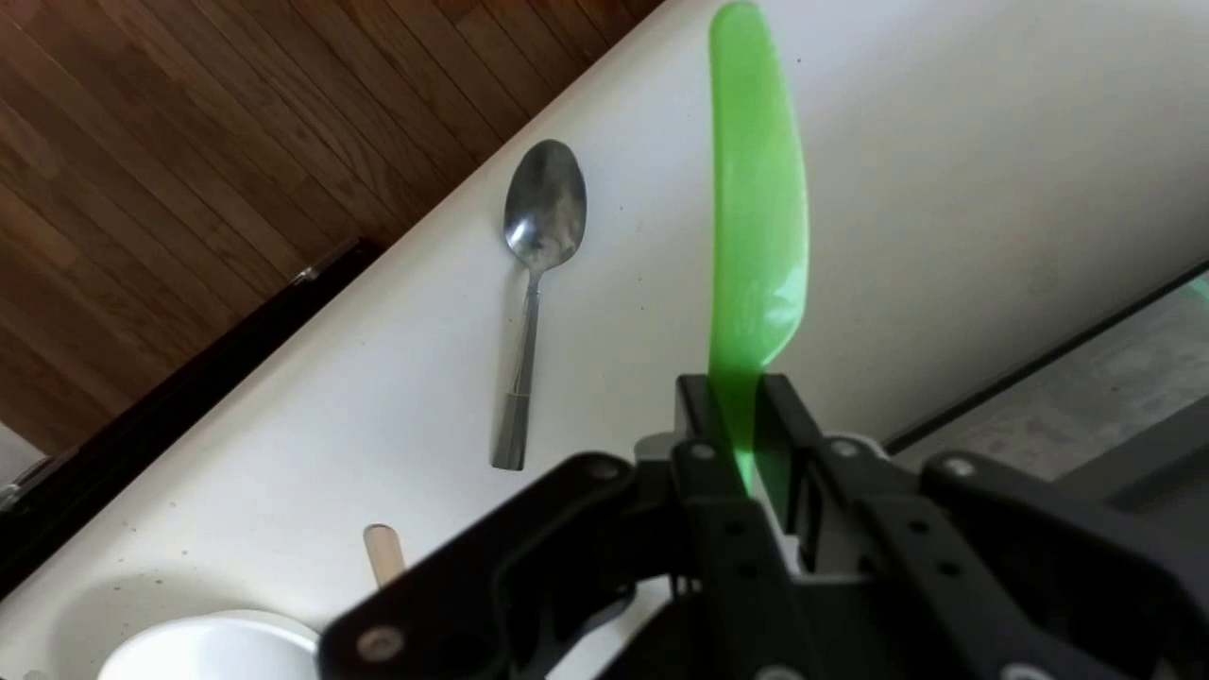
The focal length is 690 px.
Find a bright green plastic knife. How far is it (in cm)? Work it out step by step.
Pixel: (755, 188)
Edge pixels: (713, 265), (809, 265)
Span in the image = 809 - 713 = 96 px
Real span ≈ 2.1 cm
Distance = focal length · real span / span in the image = 690 · 2.1 / 96 = 15.1 cm
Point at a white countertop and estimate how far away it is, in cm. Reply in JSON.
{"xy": [624, 311], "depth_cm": 31.7}
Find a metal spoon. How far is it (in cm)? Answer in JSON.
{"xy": [546, 207], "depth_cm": 27.6}
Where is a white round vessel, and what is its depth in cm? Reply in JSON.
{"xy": [216, 653], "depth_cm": 36.4}
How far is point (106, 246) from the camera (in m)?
1.281
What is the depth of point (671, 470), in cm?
12.4
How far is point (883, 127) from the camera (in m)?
0.289
